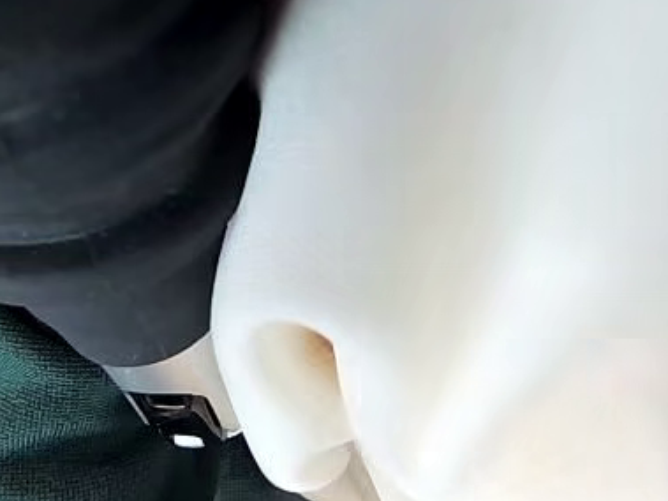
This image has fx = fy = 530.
| the point at (601, 230) range from camera | 74 mm |
| the point at (261, 29) observed depth | 63 mm |
| the point at (261, 29) to the point at (117, 173) dist | 25 mm |
